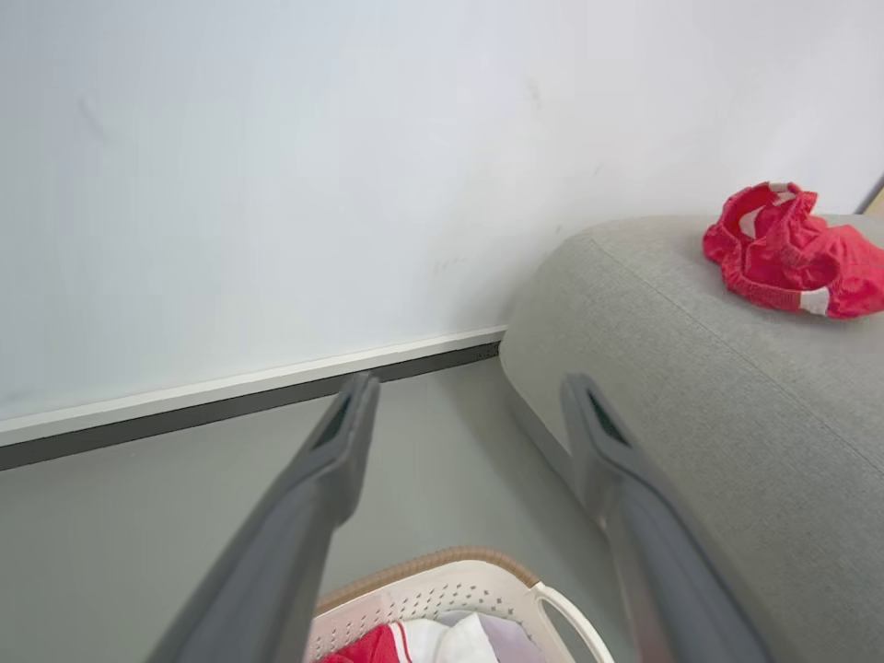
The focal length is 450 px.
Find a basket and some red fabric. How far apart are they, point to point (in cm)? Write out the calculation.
Basket: at (462, 578), depth ≈ 39.9 cm
Red fabric: at (802, 254), depth ≈ 39.9 cm
Difference across the image ≈ 42.4 cm
Depth difference = 39.9 − 39.9 = 0.0 cm
Distance = √(difference across the image² + depth difference²) = √(42.4² + 0.0²) = 42.4 cm
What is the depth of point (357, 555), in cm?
50.6
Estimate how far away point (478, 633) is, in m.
0.409
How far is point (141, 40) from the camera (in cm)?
32.4
